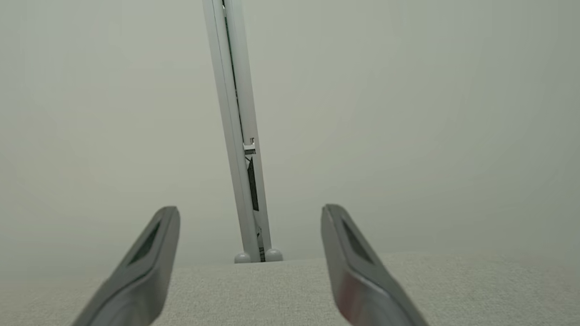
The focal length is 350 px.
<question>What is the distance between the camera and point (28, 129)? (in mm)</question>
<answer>~659 mm</answer>
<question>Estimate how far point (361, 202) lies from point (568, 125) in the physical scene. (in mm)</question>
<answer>~415 mm</answer>
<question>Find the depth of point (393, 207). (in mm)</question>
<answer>~764 mm</answer>
